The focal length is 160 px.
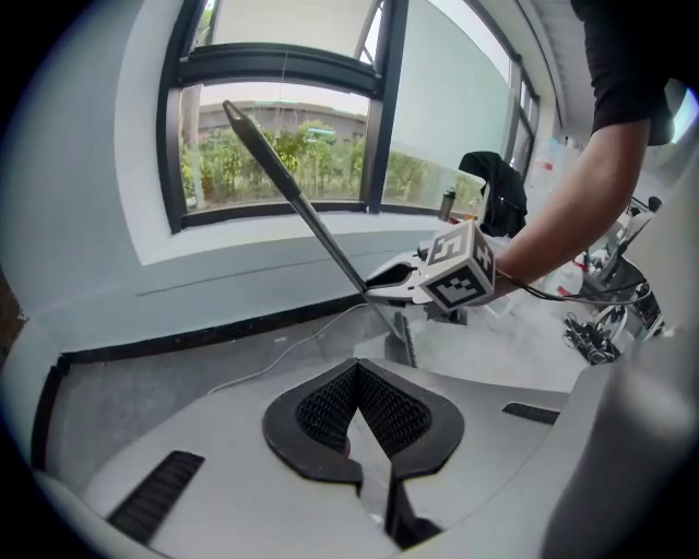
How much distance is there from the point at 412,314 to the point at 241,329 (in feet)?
2.443

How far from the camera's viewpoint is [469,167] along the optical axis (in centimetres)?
63.1

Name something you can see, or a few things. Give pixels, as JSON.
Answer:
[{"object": "window", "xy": [284, 142]}]

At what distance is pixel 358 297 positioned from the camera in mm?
745

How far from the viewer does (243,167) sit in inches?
21.63

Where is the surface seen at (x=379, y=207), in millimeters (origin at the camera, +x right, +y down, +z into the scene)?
(132, -375, 832)

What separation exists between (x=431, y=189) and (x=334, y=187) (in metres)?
0.740

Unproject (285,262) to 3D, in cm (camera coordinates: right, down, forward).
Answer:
(-21.7, -5.1, 49.7)

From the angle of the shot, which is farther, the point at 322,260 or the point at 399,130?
the point at 399,130

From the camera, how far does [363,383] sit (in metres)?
0.094

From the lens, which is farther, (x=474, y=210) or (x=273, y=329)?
(x=474, y=210)

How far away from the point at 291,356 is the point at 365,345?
0.281 metres

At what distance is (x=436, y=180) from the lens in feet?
3.362

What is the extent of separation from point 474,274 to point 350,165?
84.7 centimetres

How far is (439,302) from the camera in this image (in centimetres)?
18.5

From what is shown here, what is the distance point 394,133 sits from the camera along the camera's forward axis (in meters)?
0.719

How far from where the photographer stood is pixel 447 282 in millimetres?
160
